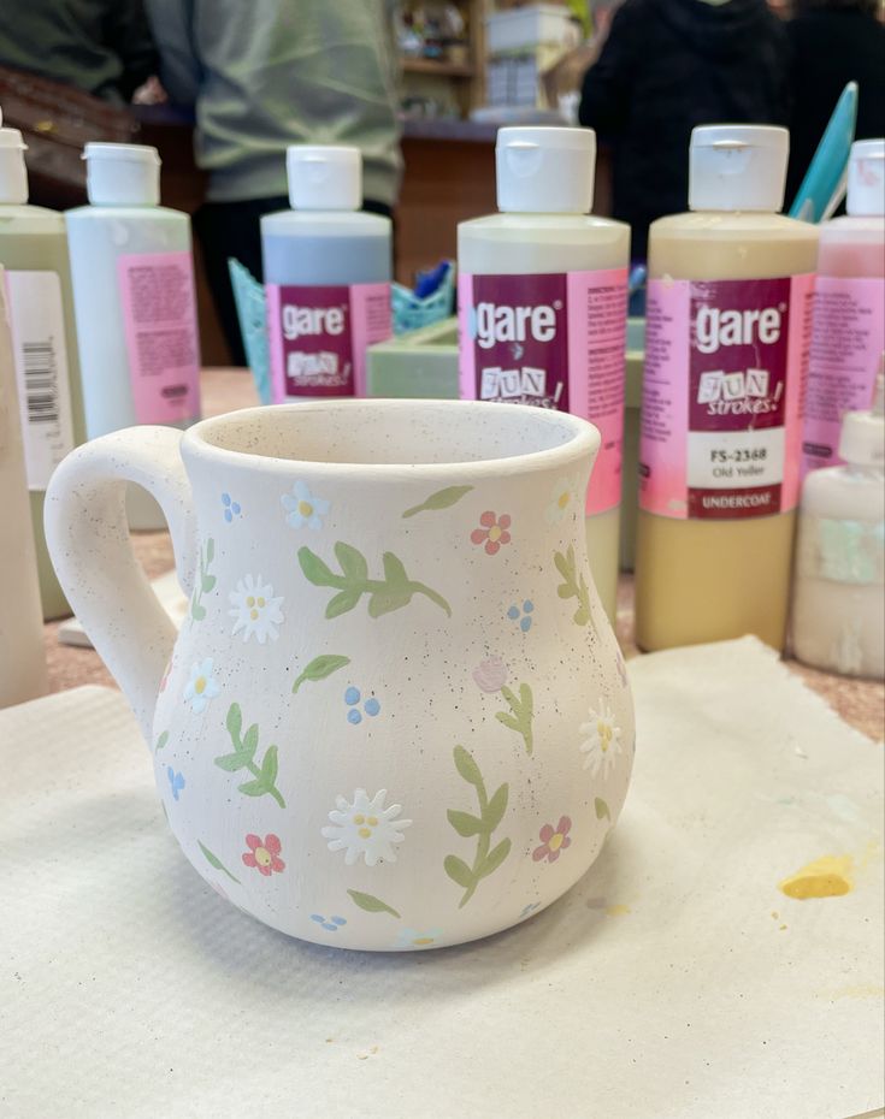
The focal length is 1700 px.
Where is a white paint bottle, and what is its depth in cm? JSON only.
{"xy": [723, 396], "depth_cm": 55.3}
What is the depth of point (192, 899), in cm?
43.3
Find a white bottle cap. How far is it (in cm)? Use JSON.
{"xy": [546, 170], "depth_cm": 53.2}
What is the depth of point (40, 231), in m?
0.580
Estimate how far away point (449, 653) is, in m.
0.394
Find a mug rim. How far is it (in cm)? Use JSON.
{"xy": [391, 469], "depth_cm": 37.8}
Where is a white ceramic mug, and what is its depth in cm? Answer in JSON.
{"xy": [364, 656], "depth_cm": 39.1}
